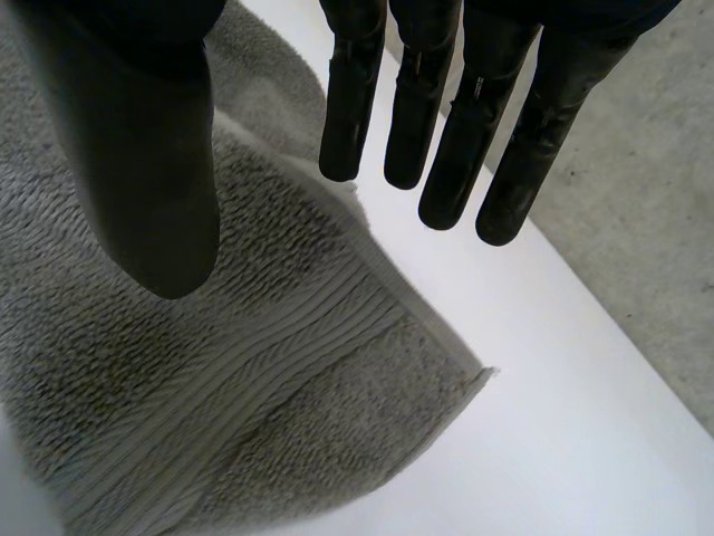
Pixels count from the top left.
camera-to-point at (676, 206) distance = 501 millimeters
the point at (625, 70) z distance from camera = 500 millimeters
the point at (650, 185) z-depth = 511 millimeters
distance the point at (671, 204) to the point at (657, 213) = 16 millimeters
